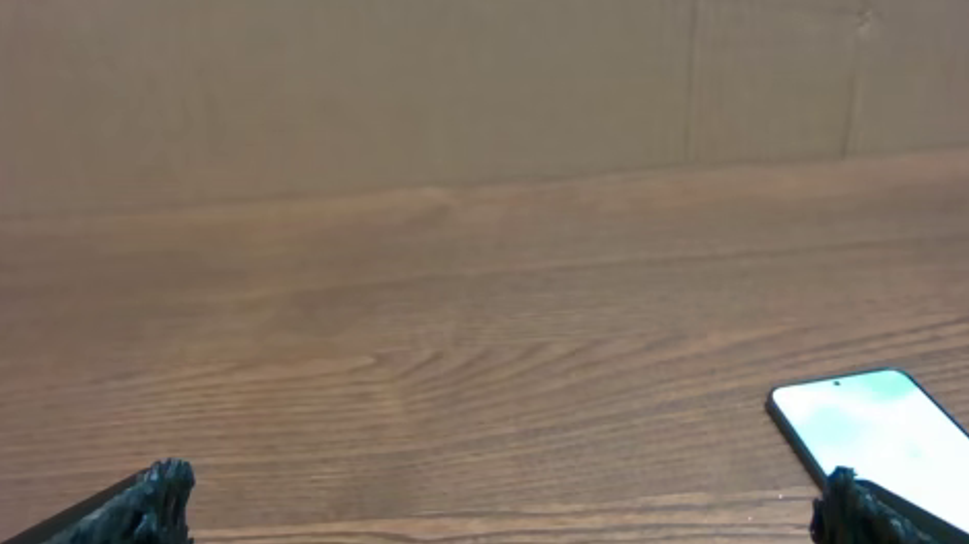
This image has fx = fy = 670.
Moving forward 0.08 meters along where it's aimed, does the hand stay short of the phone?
Yes.
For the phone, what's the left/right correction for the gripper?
0.171 meters right.
